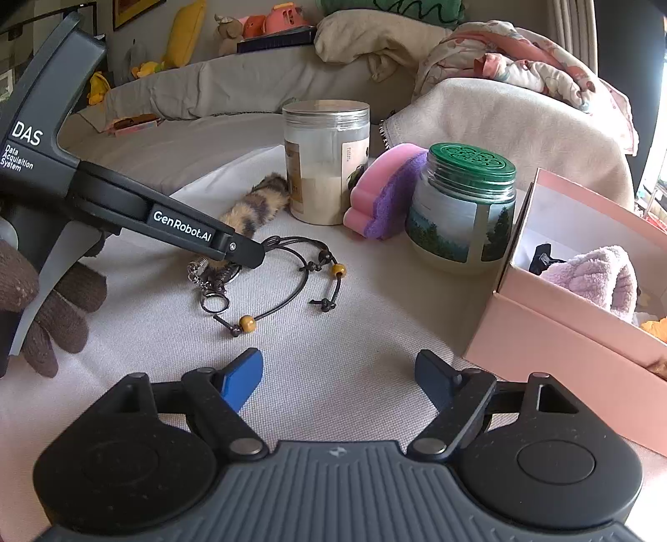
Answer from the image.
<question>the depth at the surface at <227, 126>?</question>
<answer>88.9 cm.</answer>
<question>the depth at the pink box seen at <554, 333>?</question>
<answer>11.8 cm.</answer>
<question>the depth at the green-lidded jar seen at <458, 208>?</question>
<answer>18.8 cm.</answer>
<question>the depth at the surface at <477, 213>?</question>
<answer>18.4 cm.</answer>
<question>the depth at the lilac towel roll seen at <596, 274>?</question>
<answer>13.0 cm.</answer>
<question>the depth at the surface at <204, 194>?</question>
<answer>33.0 cm.</answer>
